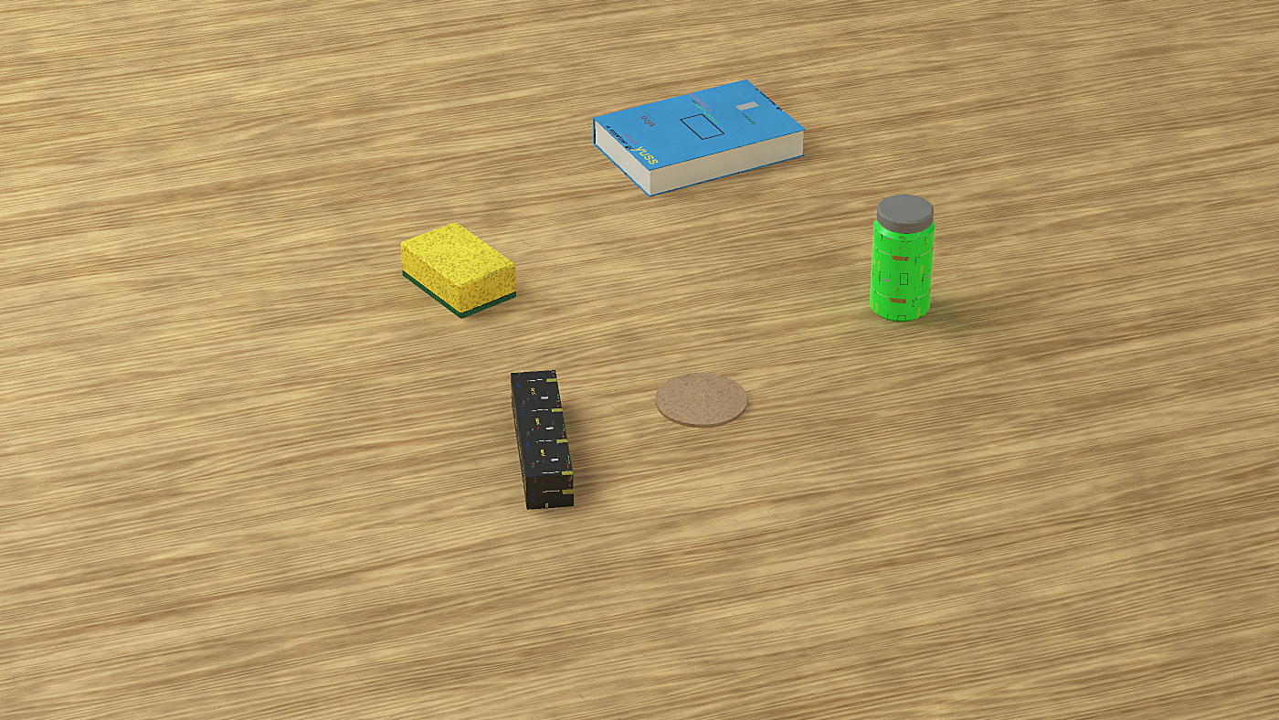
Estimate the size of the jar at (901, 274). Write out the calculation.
True size ≈ 13.0 cm
Edges: (899, 321), (906, 195)
Size in pixels = sqrt((906 - 899)^2 + (321 - 195)^2) = 126 px
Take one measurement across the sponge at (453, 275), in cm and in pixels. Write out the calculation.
True size ≈ 8.2 cm
Edges: (435, 300), (480, 240)
Size in pixels = sqrt((480 - 435)^2 + (300 - 240)^2) = 75 px
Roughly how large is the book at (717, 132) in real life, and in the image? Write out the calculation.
True size ≈ 20.9 cm
Edges: (610, 160), (788, 115)
Size in pixels = sqrt((788 - 610)^2 + (160 - 115)^2) = 184 px
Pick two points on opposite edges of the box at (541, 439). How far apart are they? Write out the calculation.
True size ≈ 4.7 cm
Edges: (517, 443), (566, 436)
Size in pixels = sqrt((566 - 517)^2 + (443 - 436)^2) = 49 px
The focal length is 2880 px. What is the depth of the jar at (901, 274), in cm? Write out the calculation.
Distance = focal length * true size / size in pixels = 2880 * 13.0 / 126 = 297.1 cm
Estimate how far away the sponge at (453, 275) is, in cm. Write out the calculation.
Distance = focal length * true size / size in pixels = 2880 * 8.2 / 75 = 314.9 cm
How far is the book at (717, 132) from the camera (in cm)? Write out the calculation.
Distance = focal length * true size / size in pixels = 2880 * 20.9 / 184 = 327.1 cm
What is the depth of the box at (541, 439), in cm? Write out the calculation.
Distance = focal length * true size / size in pixels = 2880 * 4.7 / 49 = 276.2 cm
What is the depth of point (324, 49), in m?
3.451
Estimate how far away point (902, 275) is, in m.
2.908
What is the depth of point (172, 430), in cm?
278.4
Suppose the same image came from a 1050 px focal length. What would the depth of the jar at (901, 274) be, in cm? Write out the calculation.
Distance = focal length * true size / size in pixels = 1050 * 13.0 / 126 = 108.3 cm
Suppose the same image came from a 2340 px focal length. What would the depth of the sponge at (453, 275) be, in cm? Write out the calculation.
Distance = focal length * true size / size in pixels = 2340 * 8.2 / 75 = 255.8 cm
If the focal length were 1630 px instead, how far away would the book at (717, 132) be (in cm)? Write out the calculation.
Distance = focal length * true size / size in pixels = 1630 * 20.9 / 184 = 185.1 cm
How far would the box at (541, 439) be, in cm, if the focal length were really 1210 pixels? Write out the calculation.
Distance = focal length * true size / size in pixels = 1210 * 4.7 / 49 = 116.1 cm
